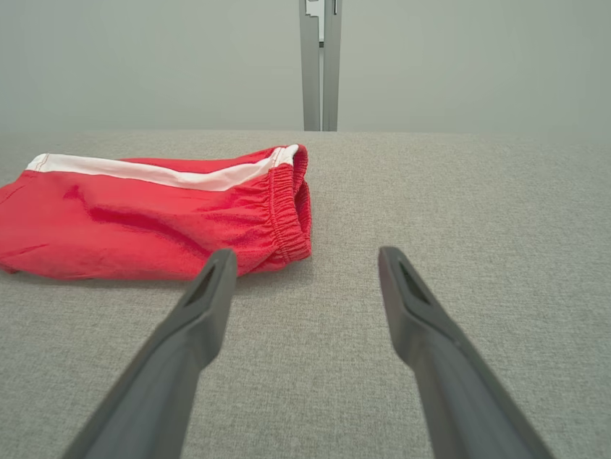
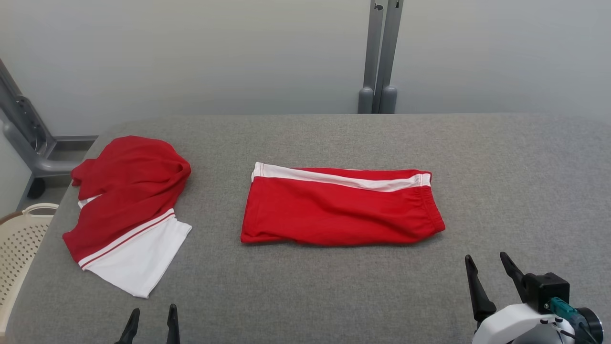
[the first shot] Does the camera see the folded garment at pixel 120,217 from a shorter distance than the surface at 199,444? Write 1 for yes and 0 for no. 0
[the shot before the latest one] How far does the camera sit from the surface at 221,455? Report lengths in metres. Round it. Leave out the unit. 0.18
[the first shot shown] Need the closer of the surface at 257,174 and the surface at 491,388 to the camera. surface at 491,388
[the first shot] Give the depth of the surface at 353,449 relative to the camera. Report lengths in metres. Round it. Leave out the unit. 0.18
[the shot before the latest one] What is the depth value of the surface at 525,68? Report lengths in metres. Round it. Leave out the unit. 0.70
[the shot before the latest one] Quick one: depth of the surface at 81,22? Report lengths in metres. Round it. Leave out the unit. 0.71
